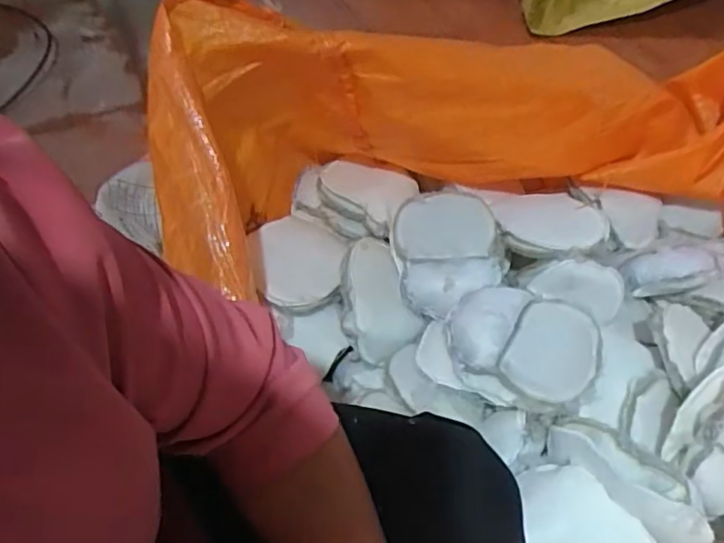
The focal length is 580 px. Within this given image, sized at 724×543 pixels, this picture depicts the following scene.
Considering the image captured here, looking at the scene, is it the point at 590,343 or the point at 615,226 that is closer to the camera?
the point at 590,343

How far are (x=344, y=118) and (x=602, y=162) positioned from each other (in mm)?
398

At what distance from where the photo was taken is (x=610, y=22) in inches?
59.16

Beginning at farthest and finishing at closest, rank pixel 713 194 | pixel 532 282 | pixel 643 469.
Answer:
pixel 713 194 > pixel 532 282 > pixel 643 469

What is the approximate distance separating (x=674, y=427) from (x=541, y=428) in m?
0.142

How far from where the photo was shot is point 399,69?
722 mm

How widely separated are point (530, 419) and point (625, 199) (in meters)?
0.438

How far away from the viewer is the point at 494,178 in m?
0.897

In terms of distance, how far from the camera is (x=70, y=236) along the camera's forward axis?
23.2 cm

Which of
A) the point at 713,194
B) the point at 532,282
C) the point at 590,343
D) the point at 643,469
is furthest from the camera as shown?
the point at 713,194

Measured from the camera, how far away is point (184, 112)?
0.659m

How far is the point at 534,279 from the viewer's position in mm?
779

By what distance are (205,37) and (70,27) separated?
1.021m

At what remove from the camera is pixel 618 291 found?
2.632 ft

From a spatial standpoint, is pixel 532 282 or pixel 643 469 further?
pixel 532 282

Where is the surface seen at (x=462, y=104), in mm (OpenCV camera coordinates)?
(134, -223, 777)

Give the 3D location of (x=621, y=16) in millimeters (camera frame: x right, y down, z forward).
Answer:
(670, -659, 1502)

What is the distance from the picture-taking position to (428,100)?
77.2 centimetres

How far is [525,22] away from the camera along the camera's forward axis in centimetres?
152.8

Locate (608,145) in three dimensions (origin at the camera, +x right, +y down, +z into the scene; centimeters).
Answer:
(36.9, -19.0, 87.4)

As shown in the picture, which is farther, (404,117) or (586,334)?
(404,117)

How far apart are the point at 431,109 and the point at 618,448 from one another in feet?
1.552

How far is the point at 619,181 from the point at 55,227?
2.877 ft
